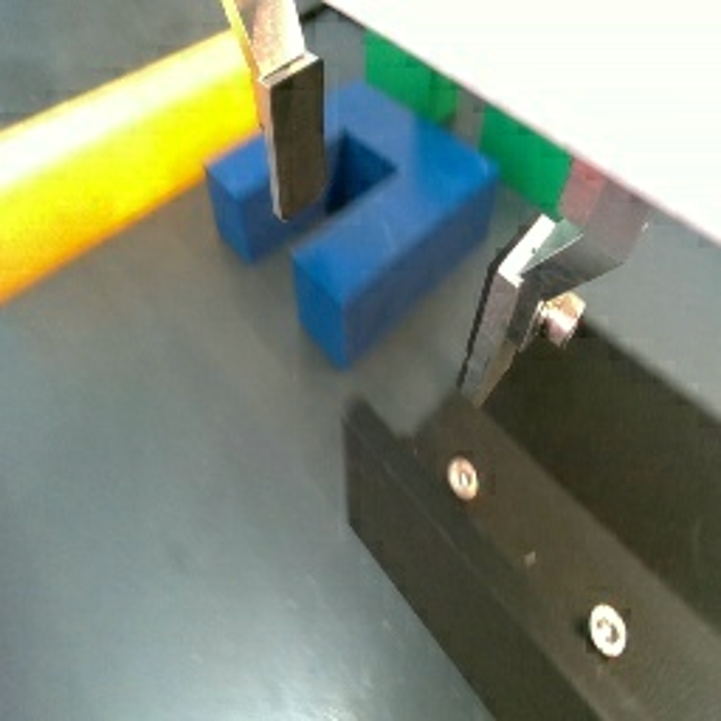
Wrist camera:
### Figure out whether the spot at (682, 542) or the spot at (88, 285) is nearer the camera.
The spot at (682, 542).

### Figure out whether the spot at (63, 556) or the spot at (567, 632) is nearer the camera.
The spot at (567, 632).

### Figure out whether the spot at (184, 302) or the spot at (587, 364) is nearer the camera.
The spot at (587, 364).

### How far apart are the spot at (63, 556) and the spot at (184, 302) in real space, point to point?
0.093 m.

